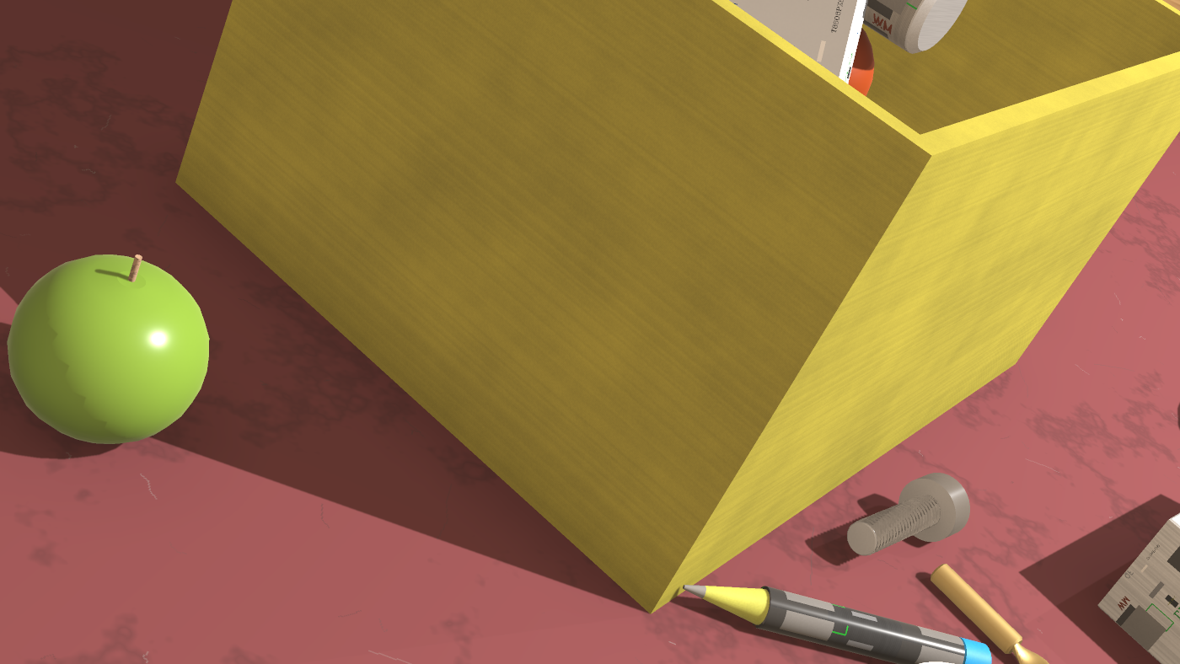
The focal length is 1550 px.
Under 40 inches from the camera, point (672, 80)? yes
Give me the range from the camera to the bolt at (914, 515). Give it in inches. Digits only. 27.9
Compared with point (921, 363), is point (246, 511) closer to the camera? yes
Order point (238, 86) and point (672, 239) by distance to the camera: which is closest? point (672, 239)
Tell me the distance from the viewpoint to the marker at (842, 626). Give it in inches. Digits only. 24.9
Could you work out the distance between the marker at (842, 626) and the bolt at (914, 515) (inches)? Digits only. 3.8
